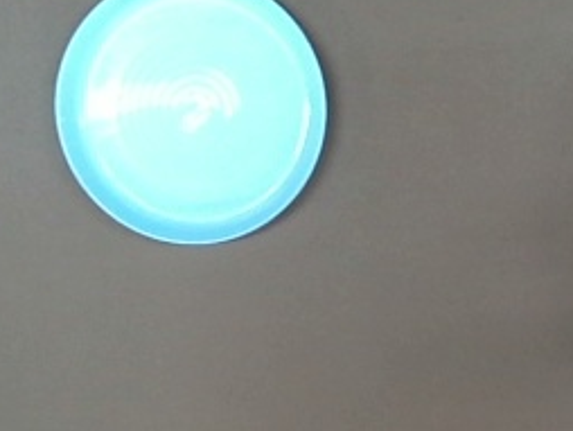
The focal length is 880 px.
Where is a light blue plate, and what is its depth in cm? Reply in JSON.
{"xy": [188, 84], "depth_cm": 60.6}
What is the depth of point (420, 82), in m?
0.618
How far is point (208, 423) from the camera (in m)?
0.651
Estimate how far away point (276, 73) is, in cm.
60.5
